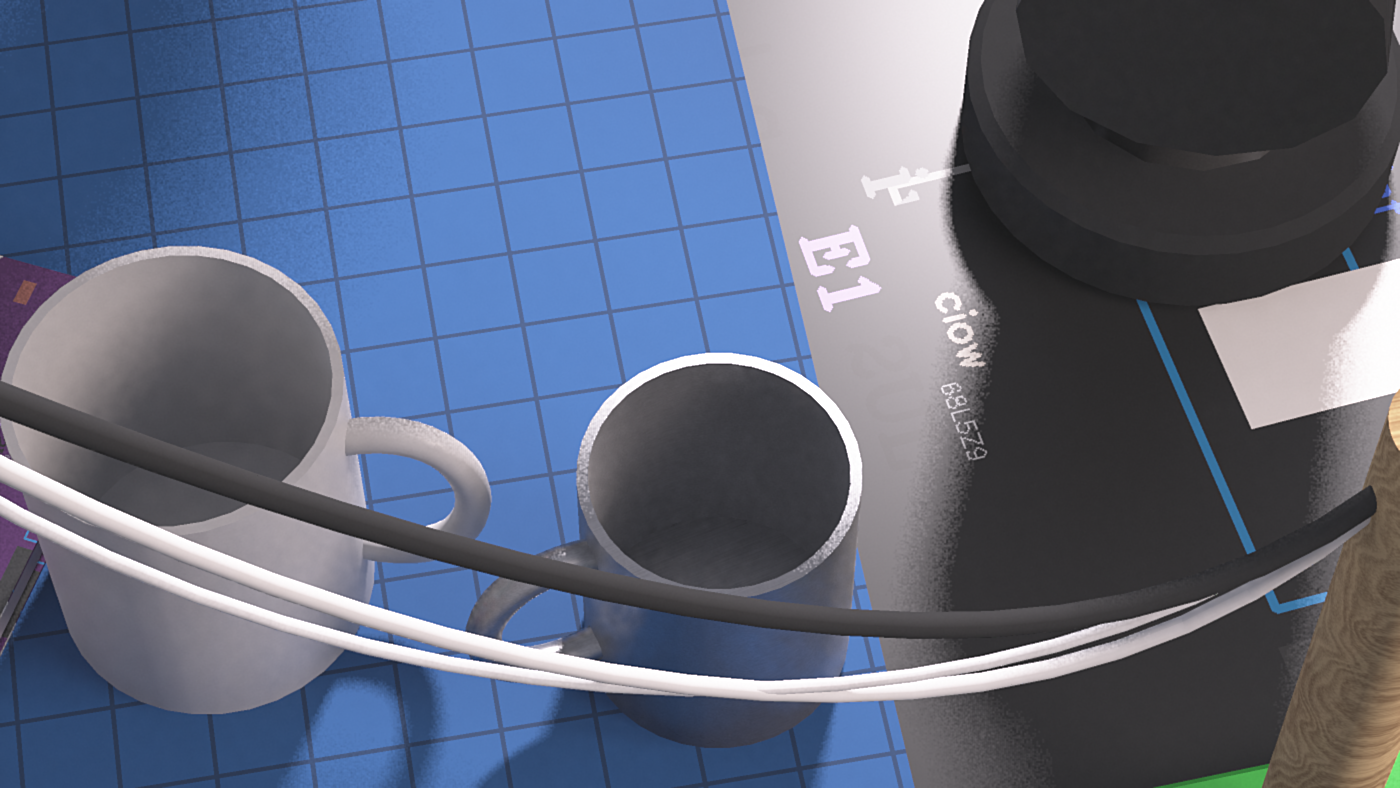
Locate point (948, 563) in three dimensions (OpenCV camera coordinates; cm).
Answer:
(7.2, 4.9, 96.1)

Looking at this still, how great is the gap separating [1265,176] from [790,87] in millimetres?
156

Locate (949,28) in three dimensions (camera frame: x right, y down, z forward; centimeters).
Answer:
(8.0, -11.7, 106.5)

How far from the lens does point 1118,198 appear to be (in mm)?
987

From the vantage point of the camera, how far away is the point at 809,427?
90.2 cm

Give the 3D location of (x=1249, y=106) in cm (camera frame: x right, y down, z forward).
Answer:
(15.4, -8.1, 93.5)

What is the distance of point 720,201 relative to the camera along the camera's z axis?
40.47 inches

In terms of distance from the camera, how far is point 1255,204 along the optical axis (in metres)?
0.986

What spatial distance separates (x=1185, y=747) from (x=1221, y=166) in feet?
0.588

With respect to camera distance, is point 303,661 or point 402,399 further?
point 402,399

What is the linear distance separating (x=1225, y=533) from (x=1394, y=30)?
0.649 feet

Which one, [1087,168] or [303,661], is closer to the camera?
[303,661]

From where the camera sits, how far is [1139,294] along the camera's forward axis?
100.3 cm

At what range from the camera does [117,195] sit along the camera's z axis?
1.029m

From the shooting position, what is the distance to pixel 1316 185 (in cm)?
99.0

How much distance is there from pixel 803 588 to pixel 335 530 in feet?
0.843

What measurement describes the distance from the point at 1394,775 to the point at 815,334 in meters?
0.219

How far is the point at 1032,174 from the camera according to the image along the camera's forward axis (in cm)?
99.3

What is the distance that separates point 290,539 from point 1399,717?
0.950 ft

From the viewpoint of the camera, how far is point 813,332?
1003 millimetres
